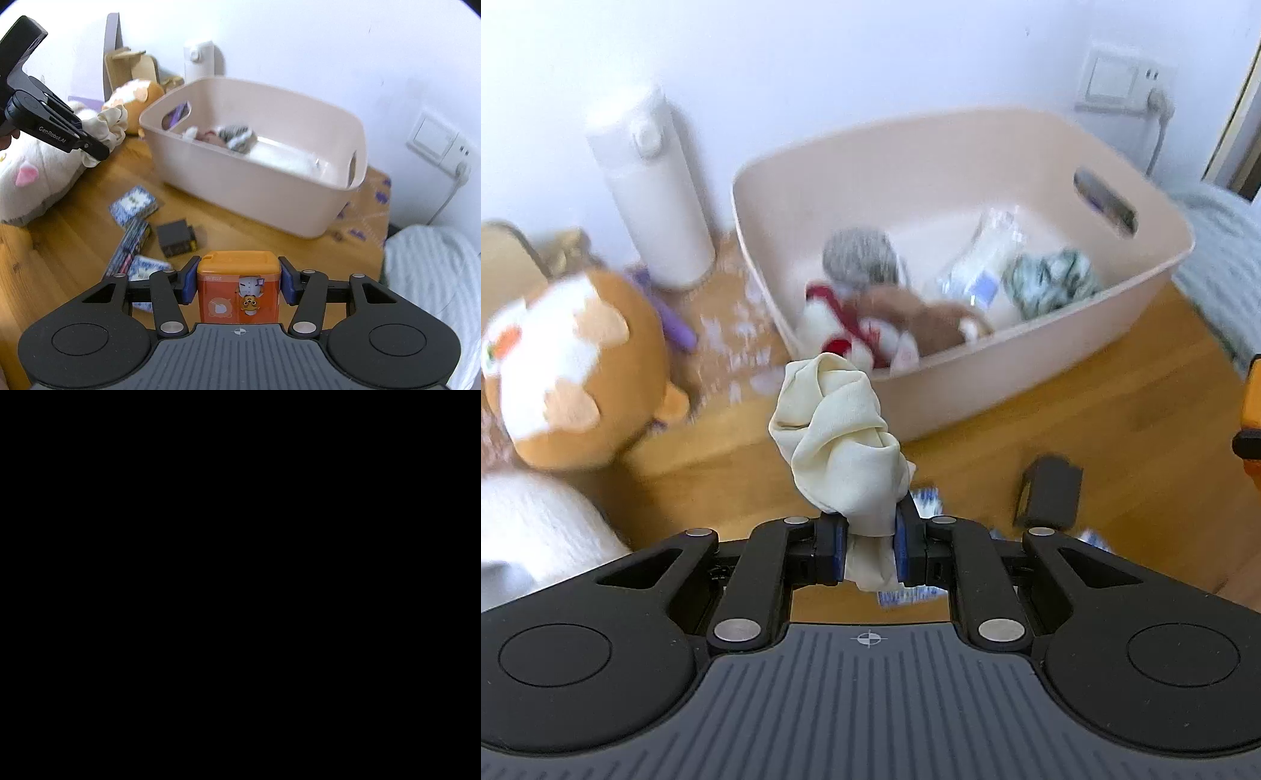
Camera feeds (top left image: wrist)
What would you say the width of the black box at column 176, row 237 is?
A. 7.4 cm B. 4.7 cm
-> B
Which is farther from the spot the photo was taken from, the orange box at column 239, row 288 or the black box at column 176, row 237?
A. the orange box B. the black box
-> B
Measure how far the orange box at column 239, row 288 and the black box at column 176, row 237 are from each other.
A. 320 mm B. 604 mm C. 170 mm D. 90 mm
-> C
